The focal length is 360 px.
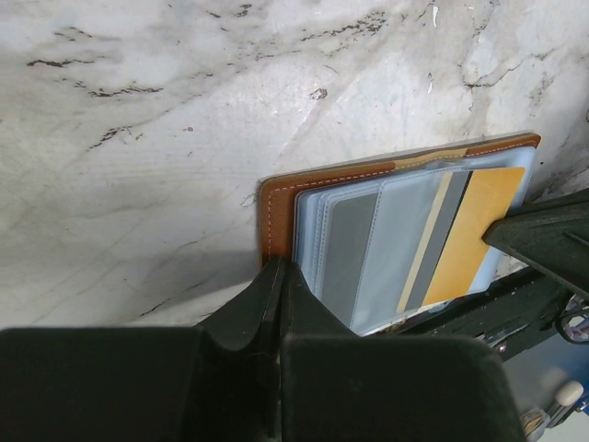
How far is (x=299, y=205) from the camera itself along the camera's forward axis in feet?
0.441

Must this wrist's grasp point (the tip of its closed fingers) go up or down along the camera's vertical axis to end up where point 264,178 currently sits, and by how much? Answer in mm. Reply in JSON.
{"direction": "up", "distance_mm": 36}

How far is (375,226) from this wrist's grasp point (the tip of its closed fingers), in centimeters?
4.4

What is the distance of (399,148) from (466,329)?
212 mm

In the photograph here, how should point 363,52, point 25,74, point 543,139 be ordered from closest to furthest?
point 25,74, point 363,52, point 543,139

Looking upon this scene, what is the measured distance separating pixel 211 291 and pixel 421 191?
0.322 ft

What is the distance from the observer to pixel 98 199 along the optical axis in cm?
10.6

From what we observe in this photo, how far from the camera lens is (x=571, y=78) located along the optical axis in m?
0.182

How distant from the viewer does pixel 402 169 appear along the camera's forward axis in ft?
0.496

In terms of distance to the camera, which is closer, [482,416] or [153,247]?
[482,416]

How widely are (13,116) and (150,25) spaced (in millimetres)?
40

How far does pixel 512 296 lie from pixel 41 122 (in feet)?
1.121

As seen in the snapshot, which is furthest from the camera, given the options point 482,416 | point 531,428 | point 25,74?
point 531,428

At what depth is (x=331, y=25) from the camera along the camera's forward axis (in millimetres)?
111

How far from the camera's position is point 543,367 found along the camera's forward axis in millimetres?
487

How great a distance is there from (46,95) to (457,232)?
0.577ft

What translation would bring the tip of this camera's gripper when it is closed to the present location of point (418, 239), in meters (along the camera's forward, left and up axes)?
(0.023, -0.064, 0.012)

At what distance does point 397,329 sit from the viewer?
25.5cm

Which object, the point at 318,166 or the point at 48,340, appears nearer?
the point at 48,340

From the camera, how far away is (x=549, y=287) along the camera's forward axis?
0.338 m

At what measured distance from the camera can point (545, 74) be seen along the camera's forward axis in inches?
6.72

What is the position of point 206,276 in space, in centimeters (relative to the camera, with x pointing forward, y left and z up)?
(14.0, 3.5, -2.0)

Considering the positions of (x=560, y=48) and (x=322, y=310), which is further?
(x=560, y=48)

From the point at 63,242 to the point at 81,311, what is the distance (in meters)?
0.029

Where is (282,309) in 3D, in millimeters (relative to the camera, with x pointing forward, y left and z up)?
(95, 4, -22)

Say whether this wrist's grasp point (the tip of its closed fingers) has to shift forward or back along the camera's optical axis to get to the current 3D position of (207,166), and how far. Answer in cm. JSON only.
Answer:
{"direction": "back", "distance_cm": 3.3}

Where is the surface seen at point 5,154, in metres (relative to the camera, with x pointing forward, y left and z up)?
(0.090, 0.073, 0.018)
